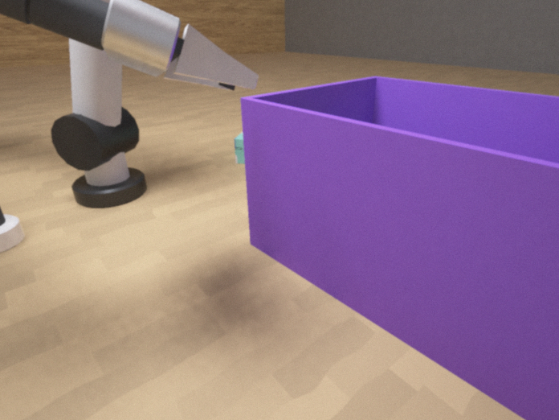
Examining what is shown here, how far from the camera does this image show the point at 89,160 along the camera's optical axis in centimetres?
63.0

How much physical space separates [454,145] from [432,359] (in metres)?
0.219

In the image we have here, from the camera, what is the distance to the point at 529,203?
0.792 feet

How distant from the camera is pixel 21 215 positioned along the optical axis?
2.139 ft

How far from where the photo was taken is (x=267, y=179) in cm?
46.3

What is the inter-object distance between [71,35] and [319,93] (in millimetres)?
326

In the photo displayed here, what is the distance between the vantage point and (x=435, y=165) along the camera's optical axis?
0.284 meters

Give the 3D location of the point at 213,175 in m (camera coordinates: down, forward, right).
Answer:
(-0.080, 0.804, -0.149)

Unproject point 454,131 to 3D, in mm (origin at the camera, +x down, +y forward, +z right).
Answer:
(-124, 543, 276)

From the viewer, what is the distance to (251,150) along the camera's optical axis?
1.535 ft

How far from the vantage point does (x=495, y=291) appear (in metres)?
0.282

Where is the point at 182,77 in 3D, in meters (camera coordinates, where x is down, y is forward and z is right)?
(-0.146, 0.391, -0.106)

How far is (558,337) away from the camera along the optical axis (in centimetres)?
25.7

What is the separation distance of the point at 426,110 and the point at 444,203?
1.097 feet

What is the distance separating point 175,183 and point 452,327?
604 millimetres

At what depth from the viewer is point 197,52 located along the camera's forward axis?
1.004ft

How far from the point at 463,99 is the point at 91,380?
23.04 inches

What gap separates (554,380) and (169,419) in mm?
314
